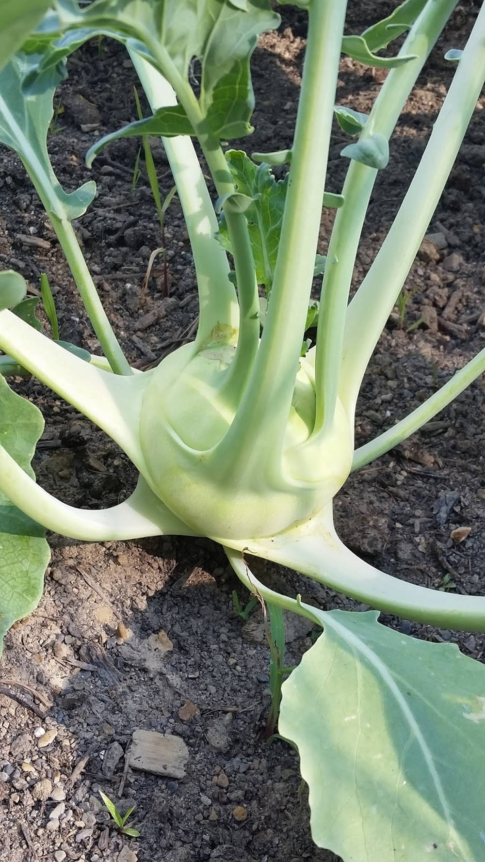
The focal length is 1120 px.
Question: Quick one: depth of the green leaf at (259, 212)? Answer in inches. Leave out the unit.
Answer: 19.6

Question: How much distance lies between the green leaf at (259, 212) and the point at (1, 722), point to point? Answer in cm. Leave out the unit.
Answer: 25.2

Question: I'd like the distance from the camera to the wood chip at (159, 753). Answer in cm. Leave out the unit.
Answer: 49.6

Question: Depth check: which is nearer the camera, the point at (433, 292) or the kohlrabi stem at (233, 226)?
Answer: kohlrabi stem at (233, 226)

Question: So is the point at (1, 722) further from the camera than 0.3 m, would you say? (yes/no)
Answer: Yes

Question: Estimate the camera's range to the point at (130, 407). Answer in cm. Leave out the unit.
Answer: 54.3

